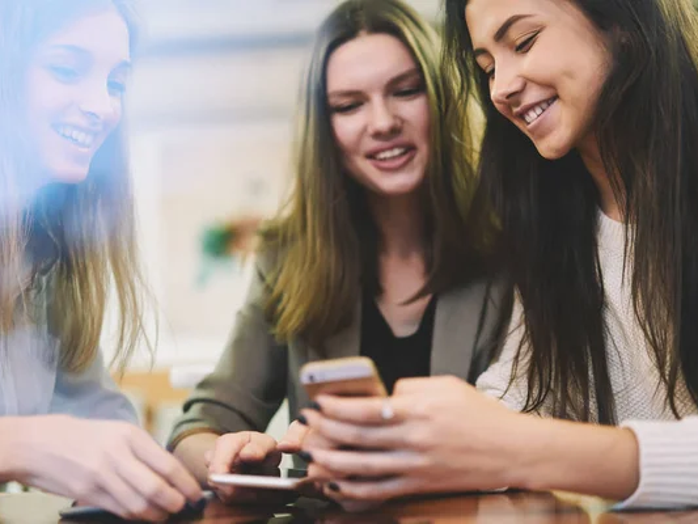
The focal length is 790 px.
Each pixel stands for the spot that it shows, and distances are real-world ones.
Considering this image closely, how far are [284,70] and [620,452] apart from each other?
3.53ft

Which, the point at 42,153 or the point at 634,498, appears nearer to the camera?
the point at 634,498

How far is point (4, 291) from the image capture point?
88 centimetres

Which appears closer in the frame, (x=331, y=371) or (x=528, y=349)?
(x=331, y=371)

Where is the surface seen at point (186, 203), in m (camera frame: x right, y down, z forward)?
(-0.29, -0.11, 1.43)

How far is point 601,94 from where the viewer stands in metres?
0.89

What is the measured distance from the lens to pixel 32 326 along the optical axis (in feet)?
3.01

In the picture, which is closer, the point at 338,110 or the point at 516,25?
the point at 516,25

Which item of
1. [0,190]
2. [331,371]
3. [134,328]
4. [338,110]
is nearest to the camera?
[331,371]

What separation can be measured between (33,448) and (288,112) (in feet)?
3.24

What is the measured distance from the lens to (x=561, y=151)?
2.99 feet

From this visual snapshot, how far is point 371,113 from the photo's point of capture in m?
1.20

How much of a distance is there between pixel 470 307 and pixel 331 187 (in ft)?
0.95

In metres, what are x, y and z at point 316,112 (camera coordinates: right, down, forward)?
(-0.05, -0.23, 1.24)

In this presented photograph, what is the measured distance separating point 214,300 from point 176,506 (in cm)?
77

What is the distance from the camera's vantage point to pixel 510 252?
101 centimetres

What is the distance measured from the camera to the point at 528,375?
3.01ft

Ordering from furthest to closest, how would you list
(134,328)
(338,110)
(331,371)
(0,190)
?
(338,110), (134,328), (0,190), (331,371)

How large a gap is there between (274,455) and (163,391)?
1.73 ft

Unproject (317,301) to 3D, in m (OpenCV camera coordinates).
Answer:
(-0.05, 0.06, 1.17)

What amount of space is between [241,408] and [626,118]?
675mm

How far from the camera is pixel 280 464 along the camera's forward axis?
32.6 inches

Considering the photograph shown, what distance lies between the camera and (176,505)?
2.01 ft
